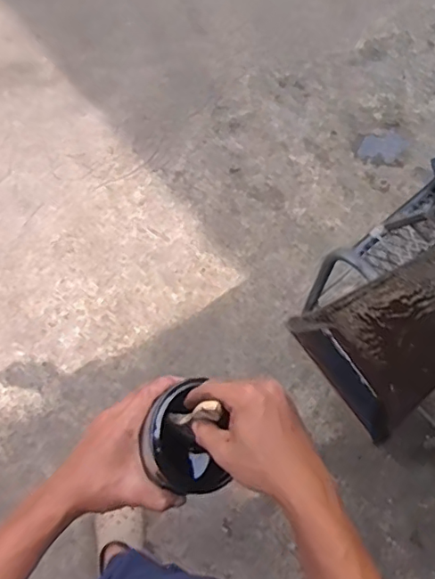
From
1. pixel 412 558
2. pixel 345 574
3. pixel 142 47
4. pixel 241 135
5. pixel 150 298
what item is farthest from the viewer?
pixel 142 47

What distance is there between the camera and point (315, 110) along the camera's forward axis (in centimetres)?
197.0

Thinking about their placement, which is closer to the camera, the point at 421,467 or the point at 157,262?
the point at 421,467

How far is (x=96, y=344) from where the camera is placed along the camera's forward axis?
5.119ft

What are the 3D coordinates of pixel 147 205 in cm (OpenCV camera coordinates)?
(-23.3, -29.1, 176.9)

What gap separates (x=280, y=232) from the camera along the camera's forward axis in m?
1.696

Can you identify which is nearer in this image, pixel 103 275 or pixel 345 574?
pixel 345 574

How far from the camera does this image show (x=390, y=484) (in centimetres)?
134.2

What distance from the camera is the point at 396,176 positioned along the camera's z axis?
181.7 cm

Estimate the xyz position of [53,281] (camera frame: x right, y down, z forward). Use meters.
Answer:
(-0.493, -0.036, 1.666)

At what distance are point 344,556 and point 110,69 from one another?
2078 mm

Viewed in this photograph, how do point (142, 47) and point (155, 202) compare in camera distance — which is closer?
point (155, 202)

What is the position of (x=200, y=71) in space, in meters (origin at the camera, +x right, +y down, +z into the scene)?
(-0.073, -0.895, 2.056)

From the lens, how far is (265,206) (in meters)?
1.741

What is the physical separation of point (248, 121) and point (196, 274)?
70.0cm

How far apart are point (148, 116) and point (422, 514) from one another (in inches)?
62.54

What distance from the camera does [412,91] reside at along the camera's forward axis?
2.020 m

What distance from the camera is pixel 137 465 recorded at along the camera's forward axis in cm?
50.4

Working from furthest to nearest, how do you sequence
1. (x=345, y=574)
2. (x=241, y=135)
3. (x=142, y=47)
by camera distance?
(x=142, y=47)
(x=241, y=135)
(x=345, y=574)

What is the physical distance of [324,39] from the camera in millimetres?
2190

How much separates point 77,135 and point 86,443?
5.254ft

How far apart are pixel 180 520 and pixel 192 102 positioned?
56.51 inches

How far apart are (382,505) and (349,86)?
61.21 inches
